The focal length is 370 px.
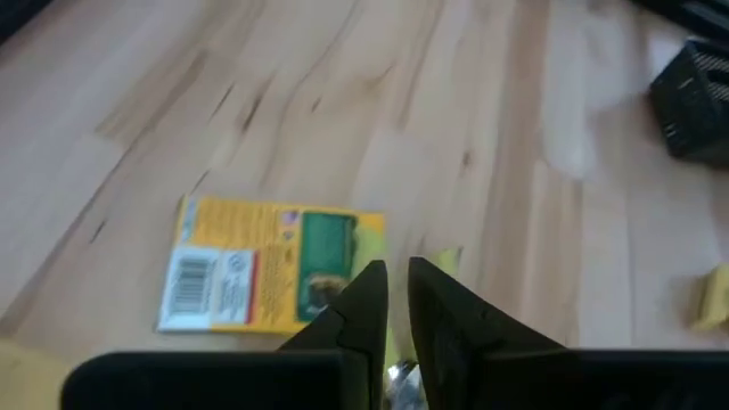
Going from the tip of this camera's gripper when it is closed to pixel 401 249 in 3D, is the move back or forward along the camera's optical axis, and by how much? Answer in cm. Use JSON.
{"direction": "forward", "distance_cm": 12.6}

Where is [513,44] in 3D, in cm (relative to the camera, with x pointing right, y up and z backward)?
(14.0, 15.7, -35.1)

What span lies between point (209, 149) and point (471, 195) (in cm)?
18.0

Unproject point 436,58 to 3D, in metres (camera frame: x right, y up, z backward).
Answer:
(0.060, 0.129, -0.315)

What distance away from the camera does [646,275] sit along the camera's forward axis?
28.1cm

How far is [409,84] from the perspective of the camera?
0.295m

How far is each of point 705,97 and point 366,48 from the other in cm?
29.5

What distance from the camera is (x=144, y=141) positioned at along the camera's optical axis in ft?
0.720

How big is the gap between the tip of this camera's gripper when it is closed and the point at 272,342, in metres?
0.116

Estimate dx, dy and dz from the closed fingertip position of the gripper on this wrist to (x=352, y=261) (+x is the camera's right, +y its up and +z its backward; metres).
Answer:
(-0.018, -0.011, -0.104)

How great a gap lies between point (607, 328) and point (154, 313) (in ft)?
0.933

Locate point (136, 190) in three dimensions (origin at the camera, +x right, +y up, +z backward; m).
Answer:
(-0.131, 0.010, -0.207)

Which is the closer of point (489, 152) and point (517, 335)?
point (517, 335)

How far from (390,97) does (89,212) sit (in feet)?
0.683

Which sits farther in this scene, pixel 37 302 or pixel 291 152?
pixel 291 152

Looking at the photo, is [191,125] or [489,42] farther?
[489,42]

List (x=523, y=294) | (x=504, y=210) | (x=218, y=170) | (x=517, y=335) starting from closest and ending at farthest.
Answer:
(x=517, y=335) < (x=218, y=170) < (x=523, y=294) < (x=504, y=210)

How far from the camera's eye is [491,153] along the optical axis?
28.9 cm

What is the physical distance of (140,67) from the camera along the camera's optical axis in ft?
0.782

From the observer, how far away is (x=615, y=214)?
0.978ft

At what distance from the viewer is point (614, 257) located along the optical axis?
28.0 cm

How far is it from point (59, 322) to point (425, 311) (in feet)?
0.608

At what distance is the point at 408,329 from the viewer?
21.7 centimetres

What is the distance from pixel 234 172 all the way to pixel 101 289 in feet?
0.302

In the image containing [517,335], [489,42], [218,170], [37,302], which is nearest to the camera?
[517,335]

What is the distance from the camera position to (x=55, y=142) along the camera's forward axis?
8.09 inches

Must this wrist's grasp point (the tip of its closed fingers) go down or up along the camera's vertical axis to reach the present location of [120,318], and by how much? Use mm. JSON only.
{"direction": "down", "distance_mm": 35}
